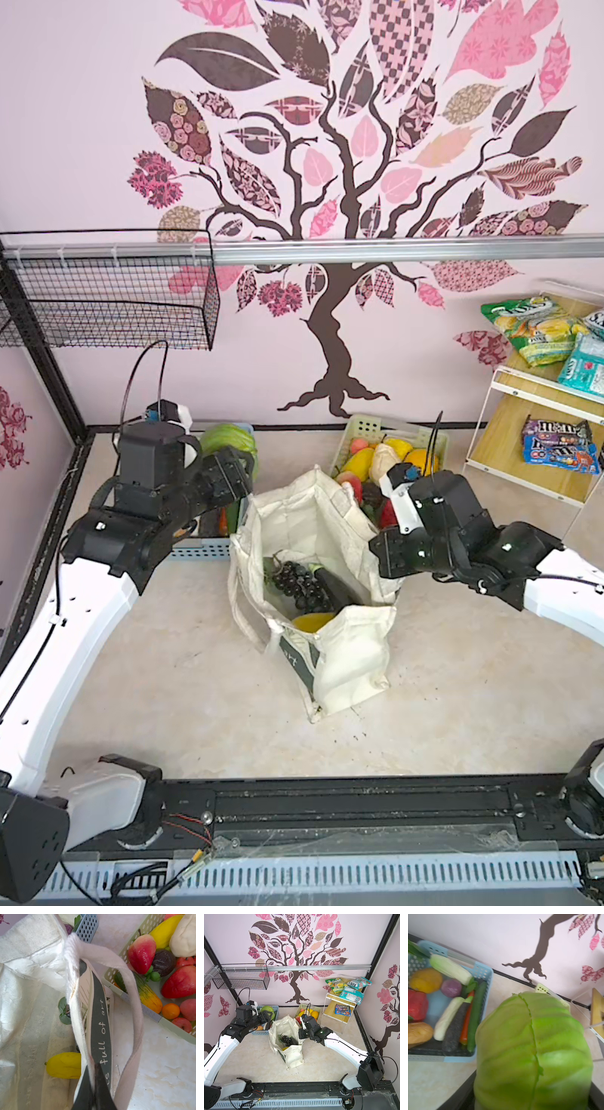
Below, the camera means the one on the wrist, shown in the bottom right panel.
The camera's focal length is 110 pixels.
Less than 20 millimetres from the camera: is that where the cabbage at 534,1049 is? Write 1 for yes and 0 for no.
0

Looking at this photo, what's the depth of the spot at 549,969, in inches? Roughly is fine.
Close to 21 inches.

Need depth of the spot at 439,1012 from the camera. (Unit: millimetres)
It's 377 millimetres away.

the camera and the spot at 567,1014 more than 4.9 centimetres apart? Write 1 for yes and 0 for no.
1

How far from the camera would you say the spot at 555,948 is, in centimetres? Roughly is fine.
Approximately 43 centimetres.

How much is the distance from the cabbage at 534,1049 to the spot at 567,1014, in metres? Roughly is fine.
Approximately 0.03 metres.

